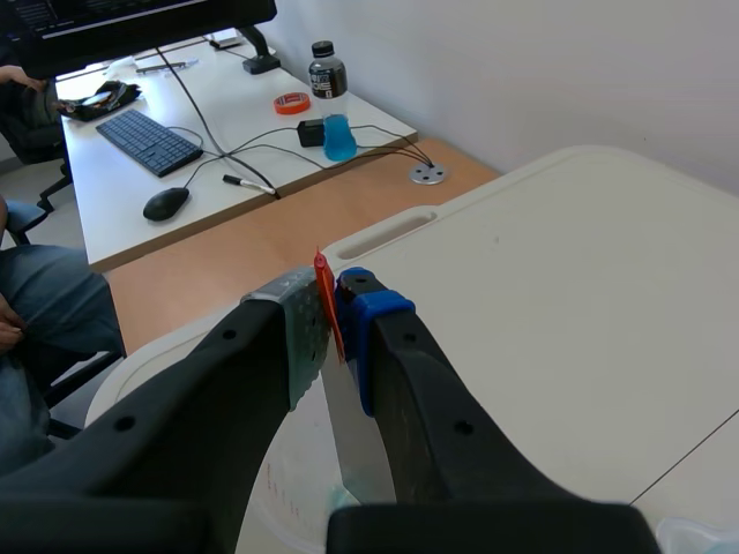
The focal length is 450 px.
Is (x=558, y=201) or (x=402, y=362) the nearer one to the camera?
(x=402, y=362)

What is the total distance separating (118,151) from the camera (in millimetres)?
1099

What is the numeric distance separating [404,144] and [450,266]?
66.5 centimetres

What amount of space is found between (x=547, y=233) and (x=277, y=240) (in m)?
0.513

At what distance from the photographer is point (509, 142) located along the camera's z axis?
0.789 meters

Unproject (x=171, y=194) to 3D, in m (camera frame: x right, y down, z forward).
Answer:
(-0.400, -0.156, 0.879)

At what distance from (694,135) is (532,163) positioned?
0.227 m

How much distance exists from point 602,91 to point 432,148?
1.299 ft

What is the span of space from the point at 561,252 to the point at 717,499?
0.195 metres

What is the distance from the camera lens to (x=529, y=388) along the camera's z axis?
28.6 cm

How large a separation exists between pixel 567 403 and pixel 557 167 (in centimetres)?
26.5

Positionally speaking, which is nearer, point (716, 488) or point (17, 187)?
point (716, 488)

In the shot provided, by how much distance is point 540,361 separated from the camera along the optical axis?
298 mm

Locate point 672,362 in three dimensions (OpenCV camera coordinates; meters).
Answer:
(0.188, 0.056, 0.284)

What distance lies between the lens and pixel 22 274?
1037 millimetres

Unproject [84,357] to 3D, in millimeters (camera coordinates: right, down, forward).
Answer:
(-710, 202, 1088)

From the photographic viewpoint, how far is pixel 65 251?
1093mm

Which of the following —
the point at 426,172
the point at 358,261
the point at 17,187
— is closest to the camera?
the point at 358,261

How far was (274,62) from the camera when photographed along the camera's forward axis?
1405 millimetres

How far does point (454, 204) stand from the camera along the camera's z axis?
1.399 feet

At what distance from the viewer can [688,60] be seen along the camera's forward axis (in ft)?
1.618

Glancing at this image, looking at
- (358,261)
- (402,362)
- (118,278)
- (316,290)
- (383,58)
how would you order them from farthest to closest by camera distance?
(383,58)
(118,278)
(358,261)
(316,290)
(402,362)

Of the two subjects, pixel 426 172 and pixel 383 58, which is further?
pixel 383 58
